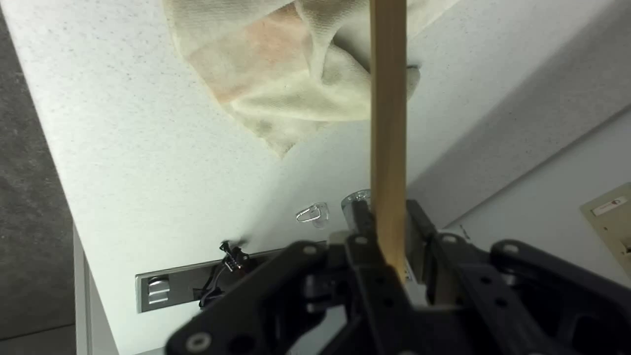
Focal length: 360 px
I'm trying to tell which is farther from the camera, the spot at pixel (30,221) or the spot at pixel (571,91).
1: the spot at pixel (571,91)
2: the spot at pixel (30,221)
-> 2
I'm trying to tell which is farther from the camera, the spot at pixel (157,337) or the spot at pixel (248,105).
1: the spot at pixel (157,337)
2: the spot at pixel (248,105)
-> 1
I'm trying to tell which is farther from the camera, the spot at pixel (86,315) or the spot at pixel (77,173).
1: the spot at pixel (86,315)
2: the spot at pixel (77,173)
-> 1
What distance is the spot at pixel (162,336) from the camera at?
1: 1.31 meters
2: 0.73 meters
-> 1
